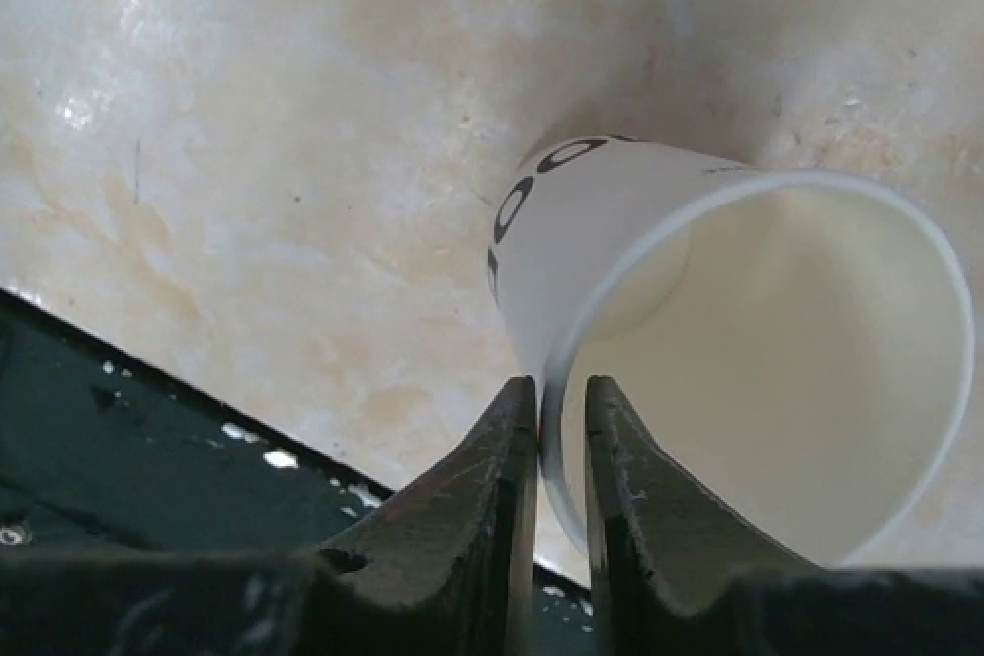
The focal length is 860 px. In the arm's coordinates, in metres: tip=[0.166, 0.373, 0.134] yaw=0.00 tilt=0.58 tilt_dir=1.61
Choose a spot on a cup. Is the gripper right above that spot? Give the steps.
Cup: pixel (728, 283)
Spot straight below the gripper: (578, 228)
Gap right in the picture: about 0.040 m
Gap up in the picture: about -0.004 m
Picture right, in the arm's axes = (cos(yaw), sin(yaw)) = (cos(0.00), sin(0.00)) = (1.000, 0.000)
Picture up, in the arm's axes = (-sin(yaw), cos(yaw)) = (0.000, 1.000)
Move = gap right * picture right + gap up * picture up = 0.040 * (1.000, 0.000) + (-0.004) * (0.000, 1.000) = (0.040, -0.004) m
Goal = tip + move = (0.166, 0.373) + (0.040, -0.004) = (0.206, 0.369) m
Distance to move = sqrt(0.040^2 + (-0.004)^2) = 0.040 m
Lined up (within 0.02 m)? 0.040 >= 0.02, so no
